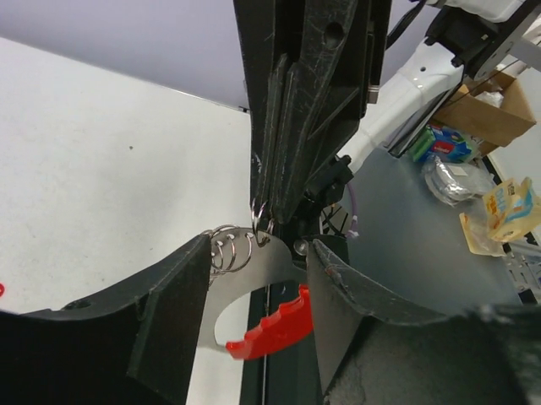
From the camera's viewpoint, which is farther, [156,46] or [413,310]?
[156,46]

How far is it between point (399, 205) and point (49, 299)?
0.63 metres

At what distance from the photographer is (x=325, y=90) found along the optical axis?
0.14m

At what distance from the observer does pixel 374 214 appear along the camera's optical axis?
25.79 inches

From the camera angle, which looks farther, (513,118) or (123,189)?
(513,118)

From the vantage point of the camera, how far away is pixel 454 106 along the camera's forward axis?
789mm

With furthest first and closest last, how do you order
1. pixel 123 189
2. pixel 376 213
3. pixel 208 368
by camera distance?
pixel 376 213 > pixel 123 189 > pixel 208 368

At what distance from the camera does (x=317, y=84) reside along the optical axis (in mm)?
137

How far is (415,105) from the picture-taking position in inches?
17.24

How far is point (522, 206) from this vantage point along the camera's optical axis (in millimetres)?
588

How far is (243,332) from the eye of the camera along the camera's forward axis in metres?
0.43

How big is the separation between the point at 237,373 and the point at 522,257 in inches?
26.14

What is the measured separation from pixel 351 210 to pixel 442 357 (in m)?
0.62

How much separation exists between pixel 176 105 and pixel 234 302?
0.41 metres

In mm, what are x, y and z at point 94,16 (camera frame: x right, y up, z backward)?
(-338, 368, -635)

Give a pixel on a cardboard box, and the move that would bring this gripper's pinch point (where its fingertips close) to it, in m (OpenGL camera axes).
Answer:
[486,114], offset (0.530, 0.239, -0.643)

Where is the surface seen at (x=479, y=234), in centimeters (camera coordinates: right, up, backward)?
(45.3, -6.0, -70.7)

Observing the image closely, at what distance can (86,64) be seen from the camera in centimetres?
65.2
